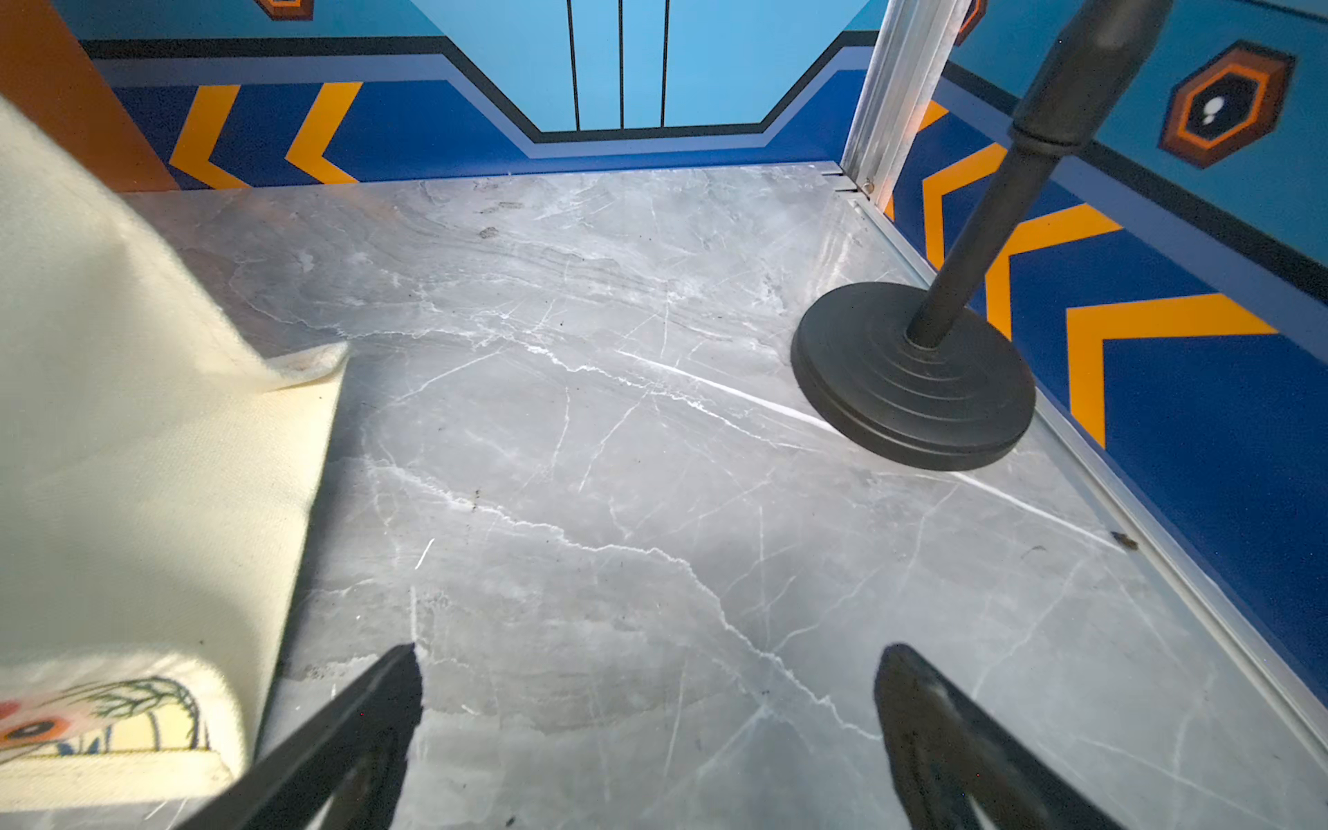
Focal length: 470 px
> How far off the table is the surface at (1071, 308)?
0.0 centimetres
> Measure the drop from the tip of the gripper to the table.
6.6 centimetres
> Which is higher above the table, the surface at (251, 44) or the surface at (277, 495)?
the surface at (251, 44)
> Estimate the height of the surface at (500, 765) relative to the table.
0.0 centimetres
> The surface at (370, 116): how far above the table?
2.9 centimetres
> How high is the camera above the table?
17.1 centimetres
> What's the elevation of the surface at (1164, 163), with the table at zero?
7.6 centimetres
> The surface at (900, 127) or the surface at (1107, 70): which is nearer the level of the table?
the surface at (900, 127)
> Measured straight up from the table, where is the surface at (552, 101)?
3.6 centimetres
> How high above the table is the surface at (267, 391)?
3.9 centimetres
